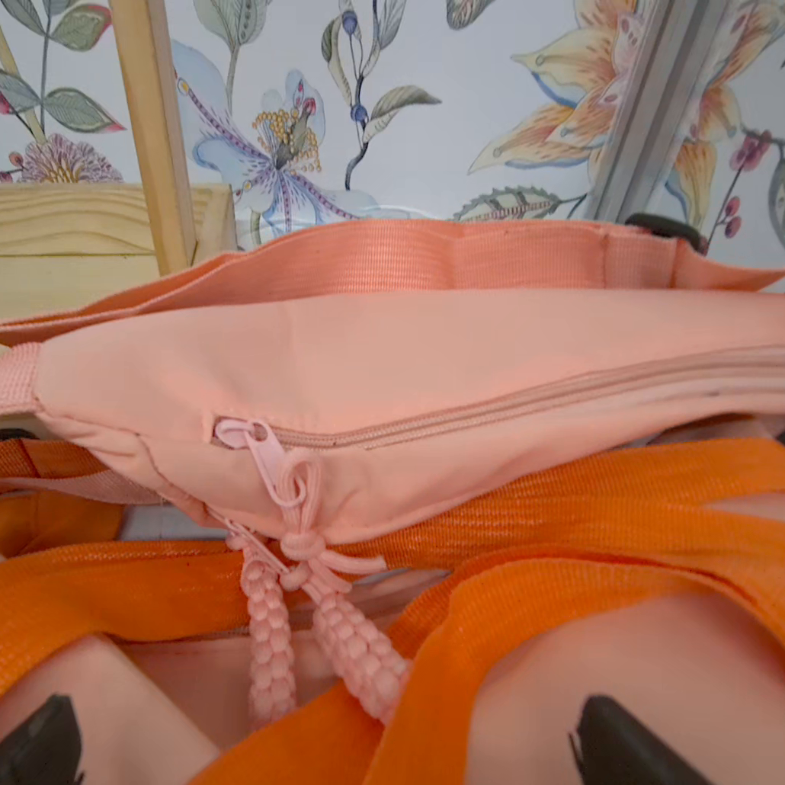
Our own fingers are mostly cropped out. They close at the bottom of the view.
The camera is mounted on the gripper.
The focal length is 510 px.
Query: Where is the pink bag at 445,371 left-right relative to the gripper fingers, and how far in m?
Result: From here, 0.040 metres right.
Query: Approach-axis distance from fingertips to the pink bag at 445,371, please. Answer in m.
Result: The pink bag at 445,371: 0.109 metres.
